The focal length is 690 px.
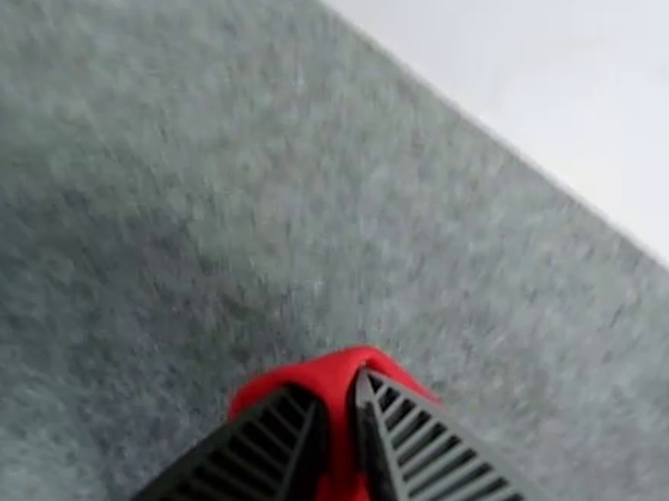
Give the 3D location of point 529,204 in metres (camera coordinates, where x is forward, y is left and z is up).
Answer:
(0.266, -0.075, 0.018)

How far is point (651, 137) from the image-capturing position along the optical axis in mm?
290

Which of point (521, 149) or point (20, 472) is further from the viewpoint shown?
point (521, 149)

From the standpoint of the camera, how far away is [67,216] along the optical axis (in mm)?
215

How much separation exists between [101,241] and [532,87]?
7.41 inches

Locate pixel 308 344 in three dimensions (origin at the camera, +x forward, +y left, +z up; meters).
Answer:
(0.217, 0.008, -0.030)

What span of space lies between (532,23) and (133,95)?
164mm

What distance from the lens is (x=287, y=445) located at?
11.3 cm

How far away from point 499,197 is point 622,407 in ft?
0.289

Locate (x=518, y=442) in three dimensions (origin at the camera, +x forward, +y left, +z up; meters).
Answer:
(0.220, -0.060, -0.062)

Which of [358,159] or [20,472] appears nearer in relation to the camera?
[20,472]

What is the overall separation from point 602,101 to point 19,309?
23.6cm

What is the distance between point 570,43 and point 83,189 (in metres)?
0.201

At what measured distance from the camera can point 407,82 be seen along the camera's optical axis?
0.275m

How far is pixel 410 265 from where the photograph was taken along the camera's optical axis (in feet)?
0.779

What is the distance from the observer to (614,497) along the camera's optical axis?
0.718 ft

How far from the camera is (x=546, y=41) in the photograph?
0.291 m

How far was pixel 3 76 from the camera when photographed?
230mm

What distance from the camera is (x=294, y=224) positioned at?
0.770 feet

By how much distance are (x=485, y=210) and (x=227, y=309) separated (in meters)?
0.105
